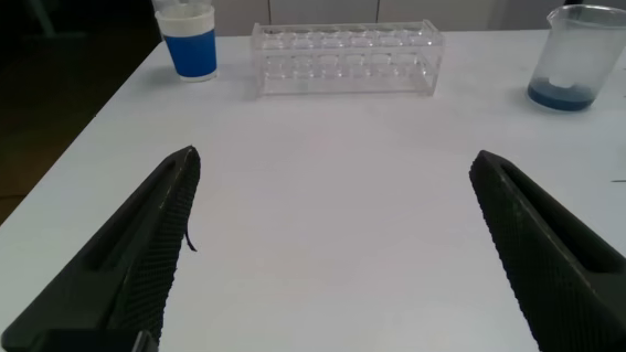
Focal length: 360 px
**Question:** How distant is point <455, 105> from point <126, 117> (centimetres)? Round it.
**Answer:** 41 cm

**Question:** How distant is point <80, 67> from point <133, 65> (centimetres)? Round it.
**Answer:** 37 cm

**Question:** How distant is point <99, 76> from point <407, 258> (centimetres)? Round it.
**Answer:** 260 cm

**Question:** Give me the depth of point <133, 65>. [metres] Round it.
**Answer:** 2.42 m

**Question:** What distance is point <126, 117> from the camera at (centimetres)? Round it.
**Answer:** 43 cm

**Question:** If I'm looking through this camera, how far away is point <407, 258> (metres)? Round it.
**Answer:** 0.28 m

